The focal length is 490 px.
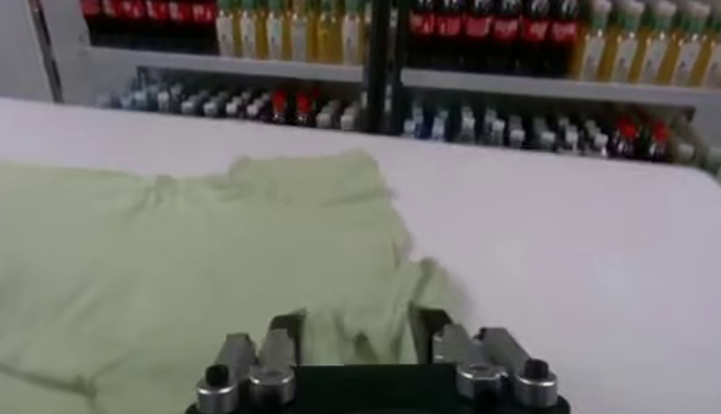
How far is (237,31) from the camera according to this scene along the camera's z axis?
1.381 m

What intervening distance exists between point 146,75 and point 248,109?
0.533 meters

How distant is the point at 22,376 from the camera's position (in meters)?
0.309

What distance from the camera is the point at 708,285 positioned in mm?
417

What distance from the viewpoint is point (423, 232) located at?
471mm

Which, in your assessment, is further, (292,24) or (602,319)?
(292,24)

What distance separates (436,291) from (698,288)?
0.225 metres

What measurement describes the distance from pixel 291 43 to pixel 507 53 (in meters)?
0.588

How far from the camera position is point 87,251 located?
0.425 meters

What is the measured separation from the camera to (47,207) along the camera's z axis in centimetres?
48.5

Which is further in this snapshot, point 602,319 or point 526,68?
point 526,68

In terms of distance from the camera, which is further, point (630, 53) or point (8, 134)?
point (630, 53)

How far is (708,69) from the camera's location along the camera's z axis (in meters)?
1.220

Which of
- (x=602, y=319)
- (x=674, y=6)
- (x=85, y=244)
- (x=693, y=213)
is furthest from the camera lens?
(x=674, y=6)

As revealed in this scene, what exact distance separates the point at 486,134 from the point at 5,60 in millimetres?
2238

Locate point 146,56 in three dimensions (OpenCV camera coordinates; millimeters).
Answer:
(-632, -443, 1422)

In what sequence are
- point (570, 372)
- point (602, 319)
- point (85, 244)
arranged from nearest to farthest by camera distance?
point (570, 372)
point (602, 319)
point (85, 244)

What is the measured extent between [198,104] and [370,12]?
645 millimetres

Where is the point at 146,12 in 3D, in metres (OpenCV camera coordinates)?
(-0.620, -0.561, 1.395)

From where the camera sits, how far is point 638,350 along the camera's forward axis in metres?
0.348

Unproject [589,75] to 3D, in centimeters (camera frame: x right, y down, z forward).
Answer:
(59.3, -34.0, 127.6)

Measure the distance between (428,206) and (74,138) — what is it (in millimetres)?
480

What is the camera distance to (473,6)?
4.139 ft
